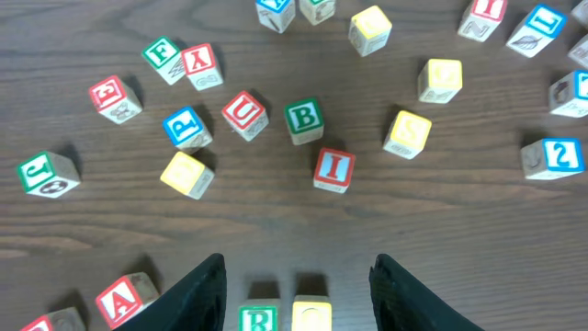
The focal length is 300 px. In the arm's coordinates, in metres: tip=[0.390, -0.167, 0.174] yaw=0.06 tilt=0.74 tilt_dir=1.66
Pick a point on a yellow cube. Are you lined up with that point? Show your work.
Yellow cube: pixel (312, 313)
Spot straight below the gripper: (298, 259)
Gap right in the image ≈ 0.012 m
Gap up in the image ≈ -0.040 m
Image right, in the arm's axes = (cos(yaw), sin(yaw)) = (cos(0.06), sin(0.06)) = (0.998, 0.060)
Image up, in the arm's axes = (-sin(yaw), cos(yaw)) = (-0.060, 0.998)
Move = gap right × image right + gap up × image up = 0.012 × (0.998, 0.060) + (-0.040) × (-0.060, 0.998) = (0.014, -0.039) m
Target = tip + move = (0.390, -0.167) + (0.014, -0.039) = (0.404, -0.206) m
Length of the move = √(0.014² + (-0.039)²) = 0.041 m
Lined up (within 0.02 m)? 0.041 ≥ 0.02, so no
